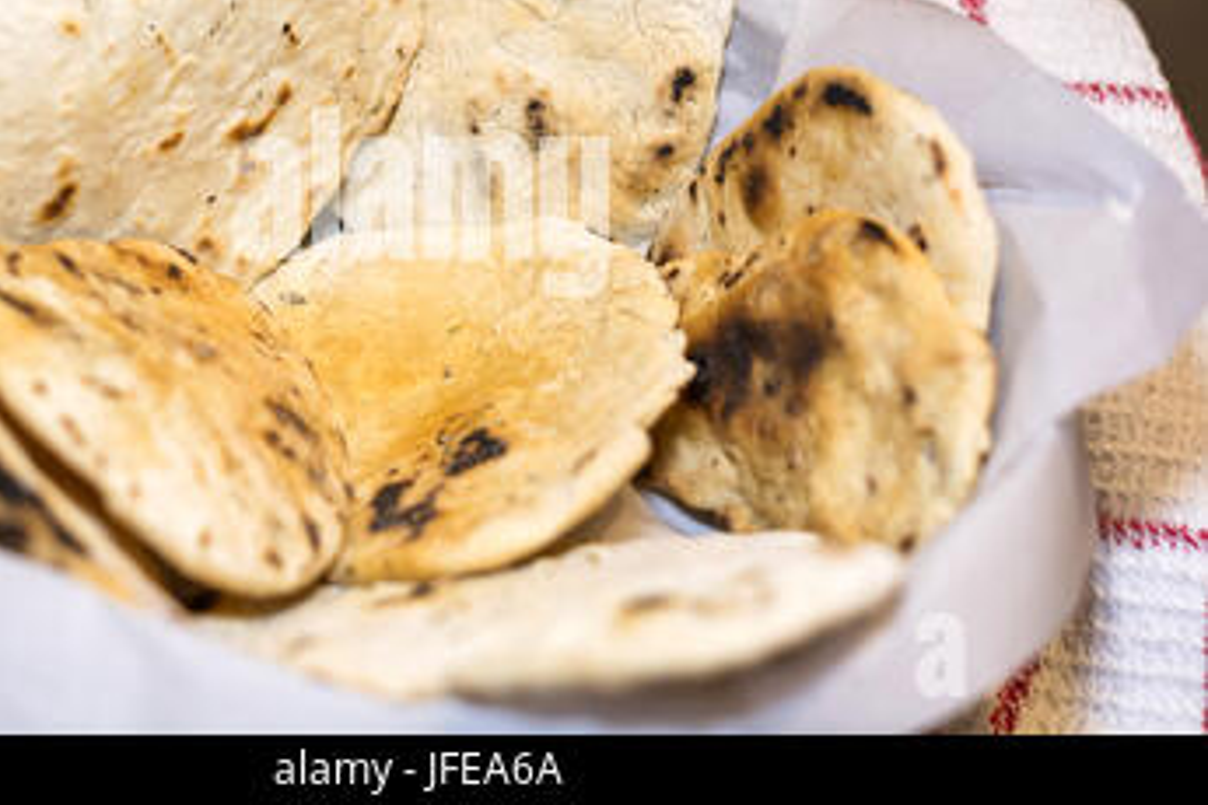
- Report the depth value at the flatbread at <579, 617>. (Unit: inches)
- 18.1 in
